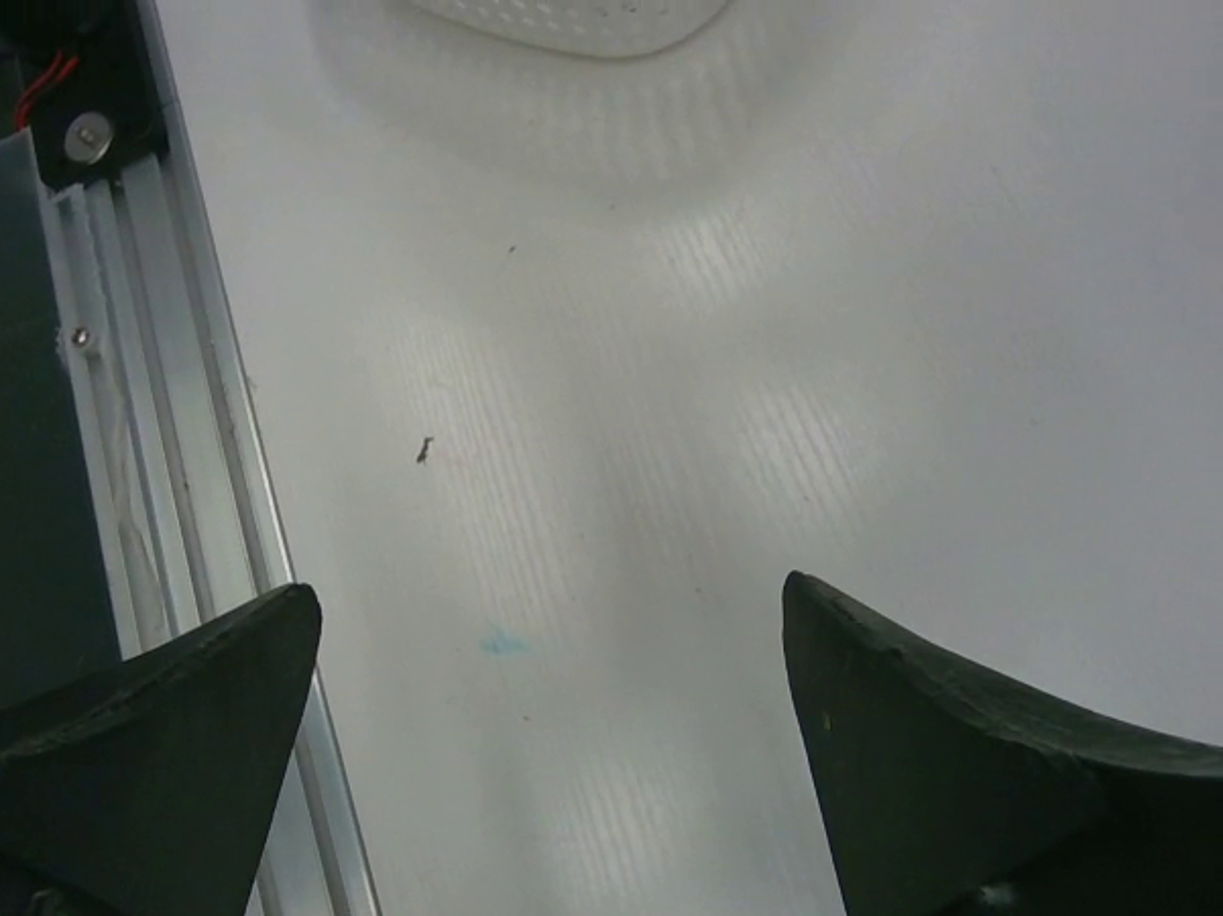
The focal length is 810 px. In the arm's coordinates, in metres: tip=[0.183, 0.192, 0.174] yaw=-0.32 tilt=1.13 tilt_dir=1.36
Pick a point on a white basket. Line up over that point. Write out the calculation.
White basket: at (601, 29)
Where the gripper would land: (662, 646)
Offset right in the image ≈ -0.010 m
Offset up in the image ≈ 0.241 m
Image right, in the arm's axes = (cos(yaw), sin(yaw)) = (cos(-0.32), sin(-0.32)) = (0.949, -0.315)
Image up, in the arm's axes = (-sin(yaw), cos(yaw)) = (0.315, 0.949)
Move = offset right × image right + offset up × image up = -0.010 × (0.949, -0.315) + 0.241 × (0.315, 0.949) = (0.066, 0.232) m
New position = tip + move = (0.183, 0.192) + (0.066, 0.232) = (0.249, 0.424) m
Length of the move = √(0.066² + 0.232²) = 0.241 m
Lined up before the move (within 0.02 m)? 0.241 ≥ 0.02, so no
